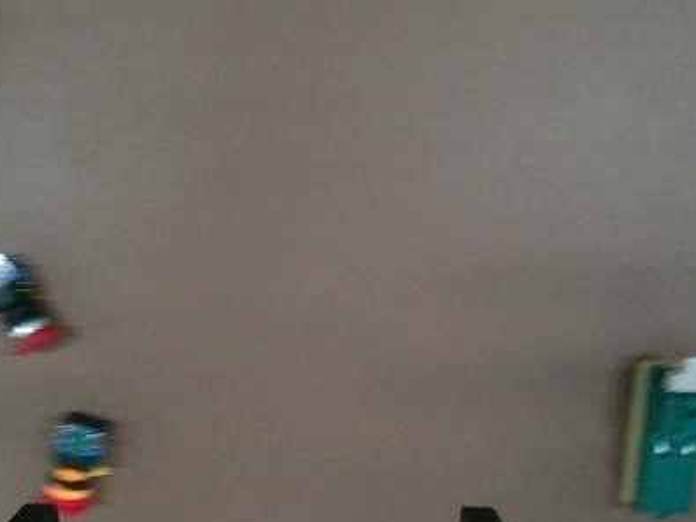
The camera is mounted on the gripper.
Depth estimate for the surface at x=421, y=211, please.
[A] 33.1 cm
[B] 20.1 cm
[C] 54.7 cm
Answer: C
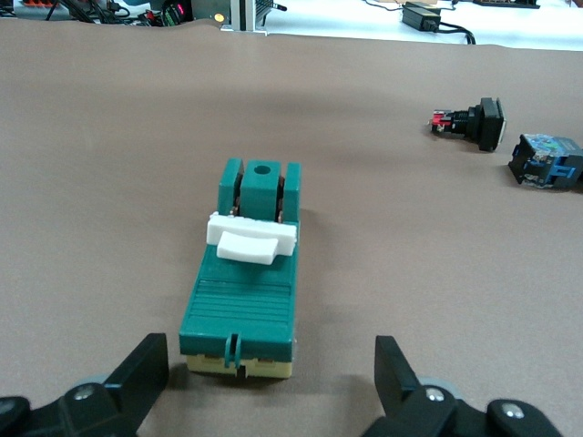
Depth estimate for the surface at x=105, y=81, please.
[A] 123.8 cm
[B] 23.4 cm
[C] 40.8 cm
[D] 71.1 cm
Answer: C
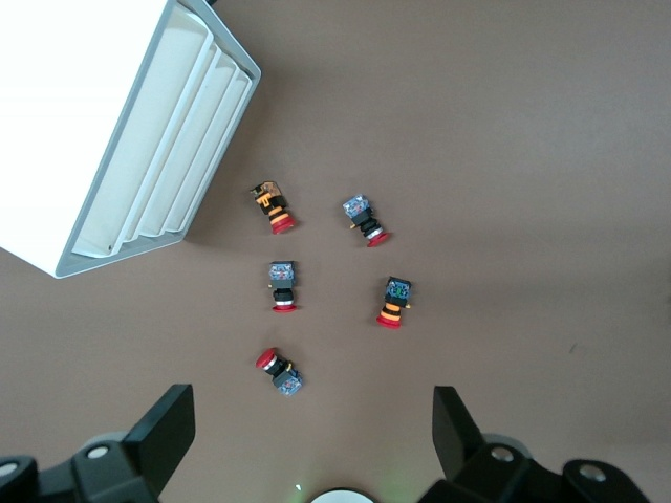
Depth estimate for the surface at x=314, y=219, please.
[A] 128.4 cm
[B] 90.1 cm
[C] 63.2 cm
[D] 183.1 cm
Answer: C
